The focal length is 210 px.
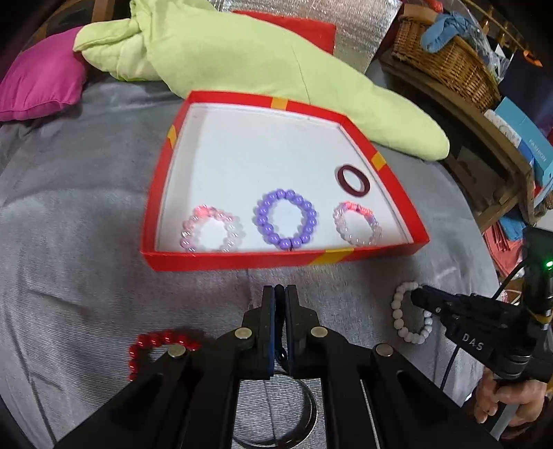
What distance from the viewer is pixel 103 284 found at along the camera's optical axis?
0.373 ft

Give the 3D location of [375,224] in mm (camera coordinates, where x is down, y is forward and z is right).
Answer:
(-14, 209, 105)

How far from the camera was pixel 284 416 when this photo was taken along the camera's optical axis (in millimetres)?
102

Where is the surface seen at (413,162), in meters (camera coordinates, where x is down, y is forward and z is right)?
(-0.172, 0.392, 0.316)

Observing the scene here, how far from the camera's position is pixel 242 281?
0.489ft

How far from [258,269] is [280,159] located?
136 mm

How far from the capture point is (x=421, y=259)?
0.695ft

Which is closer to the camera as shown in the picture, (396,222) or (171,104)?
(396,222)

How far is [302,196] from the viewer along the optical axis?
0.21 meters

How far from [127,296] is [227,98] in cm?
29.4

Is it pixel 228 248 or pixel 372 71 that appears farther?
pixel 372 71

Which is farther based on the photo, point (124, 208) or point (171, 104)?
point (171, 104)

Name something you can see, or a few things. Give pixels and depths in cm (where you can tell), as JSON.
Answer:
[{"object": "cushion", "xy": [37, 86]}, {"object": "box", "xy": [397, 193], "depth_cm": 23.3}, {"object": "dark bangle", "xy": [307, 414]}, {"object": "maroon ring", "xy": [353, 181]}, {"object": "purple bracelet", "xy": [286, 218]}]

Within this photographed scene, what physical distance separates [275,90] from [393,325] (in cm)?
35.7

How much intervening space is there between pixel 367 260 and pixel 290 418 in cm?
15.1

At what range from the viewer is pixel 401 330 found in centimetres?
15.3

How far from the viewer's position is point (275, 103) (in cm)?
28.8

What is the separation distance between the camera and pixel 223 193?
18.5cm
